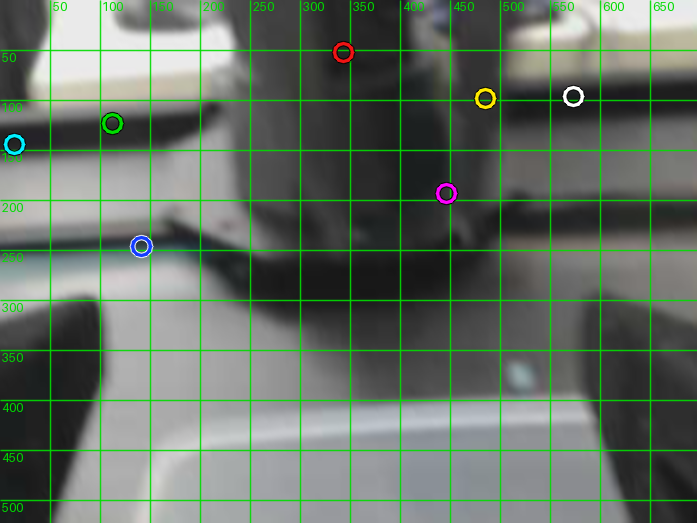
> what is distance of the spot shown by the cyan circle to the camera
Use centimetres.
80.5
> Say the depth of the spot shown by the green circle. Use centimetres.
80.6
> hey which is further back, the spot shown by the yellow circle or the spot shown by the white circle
spot shown by the white circle
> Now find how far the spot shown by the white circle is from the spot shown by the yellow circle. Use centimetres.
47.4
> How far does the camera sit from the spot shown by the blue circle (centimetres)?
70.6
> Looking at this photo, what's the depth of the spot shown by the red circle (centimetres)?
62.1
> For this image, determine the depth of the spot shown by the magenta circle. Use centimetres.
68.4
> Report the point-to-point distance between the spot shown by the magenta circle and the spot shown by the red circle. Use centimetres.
9.5
